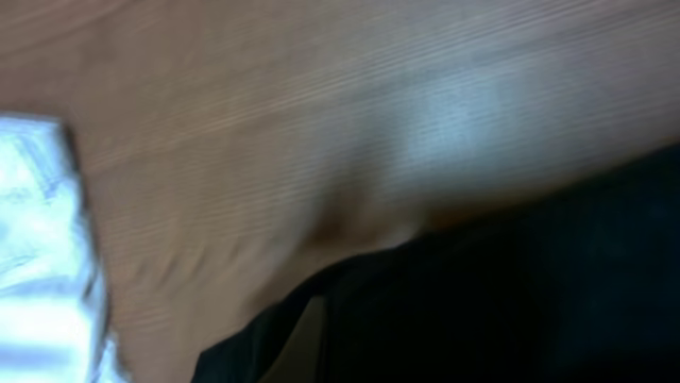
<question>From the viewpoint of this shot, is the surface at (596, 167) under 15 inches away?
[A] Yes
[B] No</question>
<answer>[A] Yes</answer>
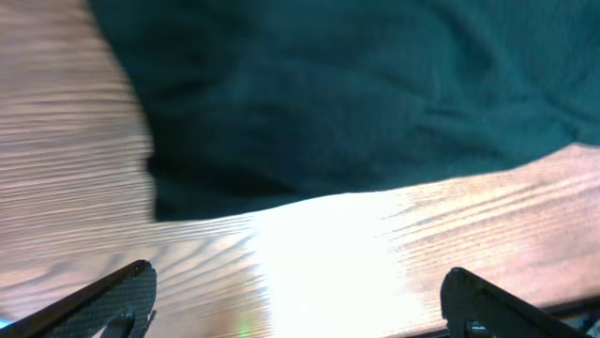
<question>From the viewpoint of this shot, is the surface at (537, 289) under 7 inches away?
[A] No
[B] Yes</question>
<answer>[A] No</answer>
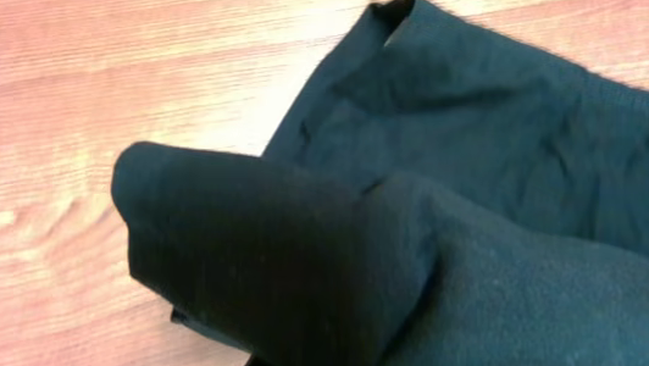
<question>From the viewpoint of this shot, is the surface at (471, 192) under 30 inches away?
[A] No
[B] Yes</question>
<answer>[B] Yes</answer>
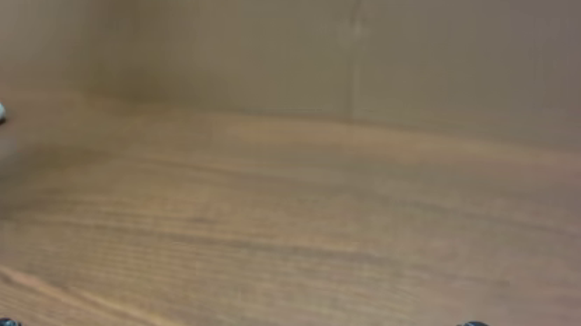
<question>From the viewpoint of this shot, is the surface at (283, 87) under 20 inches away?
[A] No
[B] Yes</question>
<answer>[A] No</answer>
